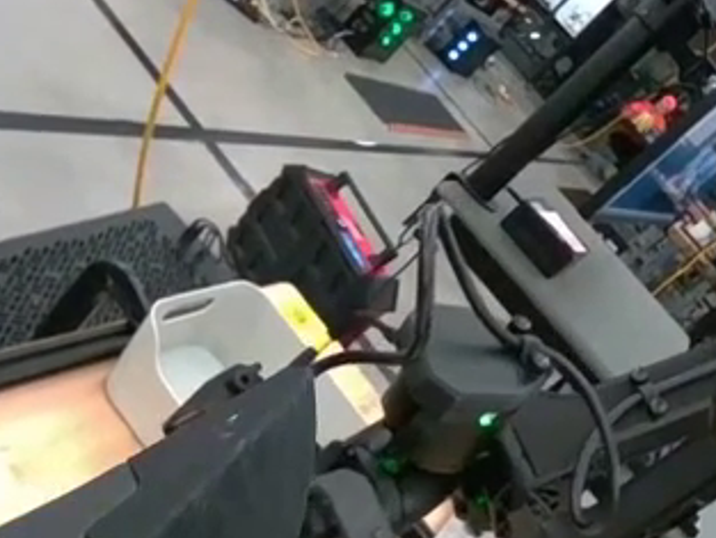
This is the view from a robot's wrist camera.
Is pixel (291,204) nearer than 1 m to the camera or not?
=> no
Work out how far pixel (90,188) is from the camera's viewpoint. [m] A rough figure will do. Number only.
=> 2.2
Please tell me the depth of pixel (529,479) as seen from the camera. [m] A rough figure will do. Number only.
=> 0.4
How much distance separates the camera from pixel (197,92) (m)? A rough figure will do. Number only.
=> 3.0
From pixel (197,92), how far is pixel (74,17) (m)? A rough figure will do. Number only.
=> 0.5
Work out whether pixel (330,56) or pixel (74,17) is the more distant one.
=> pixel (330,56)
